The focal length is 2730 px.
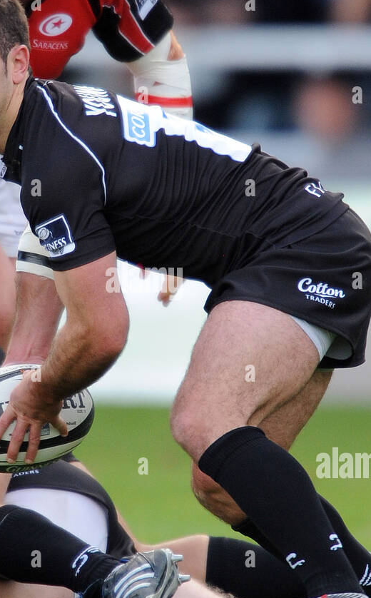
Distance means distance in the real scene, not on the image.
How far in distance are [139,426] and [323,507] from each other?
1095 cm

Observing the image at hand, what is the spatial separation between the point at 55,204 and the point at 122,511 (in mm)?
5858

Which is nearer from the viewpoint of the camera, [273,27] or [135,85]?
[135,85]

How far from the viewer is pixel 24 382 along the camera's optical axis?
6295 mm

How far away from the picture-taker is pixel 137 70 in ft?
32.8

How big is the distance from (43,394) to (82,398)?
2.21 ft

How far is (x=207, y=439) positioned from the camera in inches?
241

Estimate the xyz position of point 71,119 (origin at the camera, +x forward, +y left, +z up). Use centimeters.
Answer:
(628, 26, 41)

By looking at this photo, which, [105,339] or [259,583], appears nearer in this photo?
[105,339]

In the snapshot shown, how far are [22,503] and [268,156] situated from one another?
1.12 metres

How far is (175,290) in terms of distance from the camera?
8.45 metres

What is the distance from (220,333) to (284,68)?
13273 mm

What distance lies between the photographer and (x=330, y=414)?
1797 centimetres

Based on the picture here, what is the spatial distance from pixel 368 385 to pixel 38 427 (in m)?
12.4

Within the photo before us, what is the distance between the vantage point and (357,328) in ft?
21.5

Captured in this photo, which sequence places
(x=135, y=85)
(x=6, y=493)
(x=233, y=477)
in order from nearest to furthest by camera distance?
(x=233, y=477), (x=6, y=493), (x=135, y=85)

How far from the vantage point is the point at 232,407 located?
6.16 m

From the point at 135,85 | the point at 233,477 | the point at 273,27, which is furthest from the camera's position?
the point at 273,27

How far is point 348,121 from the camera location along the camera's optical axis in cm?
1956

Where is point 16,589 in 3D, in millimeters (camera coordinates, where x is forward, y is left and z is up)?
(6826, 423, -728)

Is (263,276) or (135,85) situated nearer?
(263,276)

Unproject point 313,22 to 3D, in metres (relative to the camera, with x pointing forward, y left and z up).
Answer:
(19.86, -0.93, 2.01)

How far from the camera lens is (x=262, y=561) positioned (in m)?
7.90
